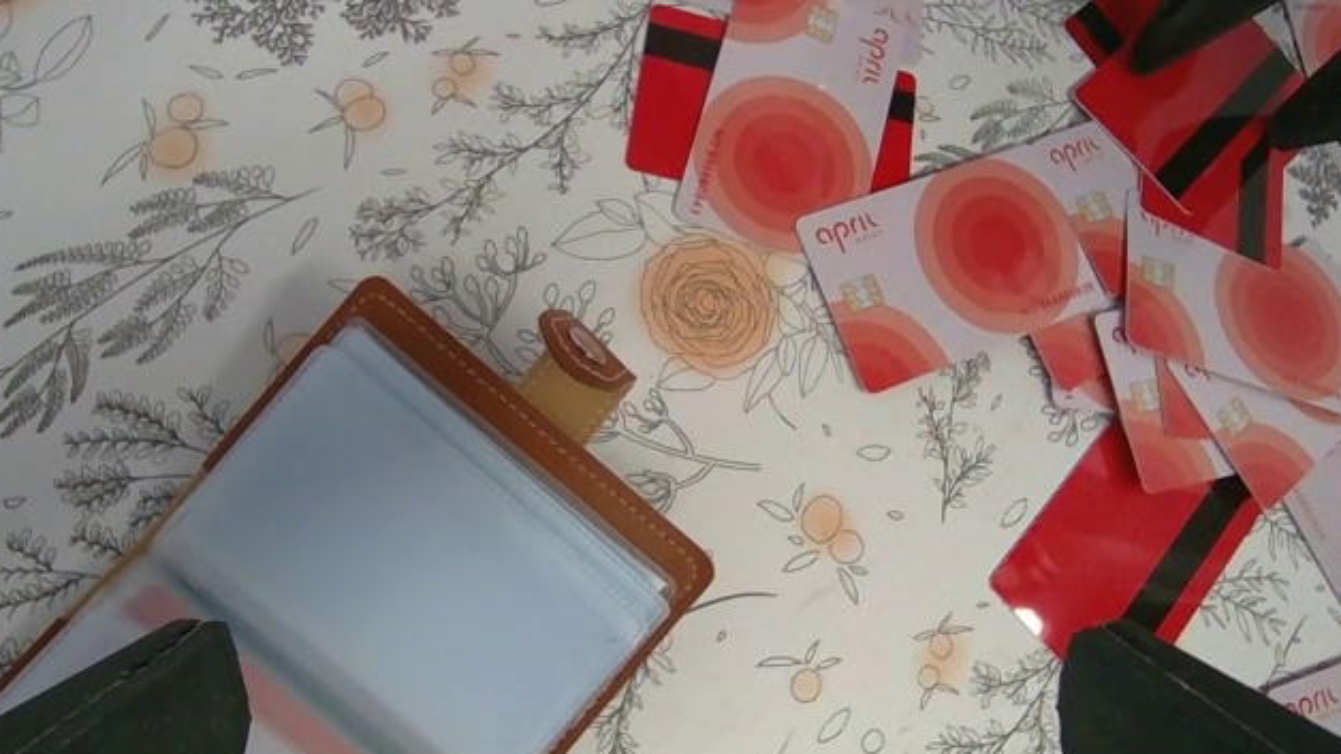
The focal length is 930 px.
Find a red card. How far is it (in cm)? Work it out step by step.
Location: (1122, 554)
Endpoints: (1055, 495), (1197, 605)
Apparent span = sqrt((1197 - 1055)^2 + (605 - 495)^2) = 180 px
True span: about 5.4 cm
Distance = focal length * true span / apparent span = 930 * 5.4 / 180 = 27.9 cm
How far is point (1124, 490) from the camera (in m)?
0.269
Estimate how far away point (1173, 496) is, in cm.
27.2
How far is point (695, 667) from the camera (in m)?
0.230
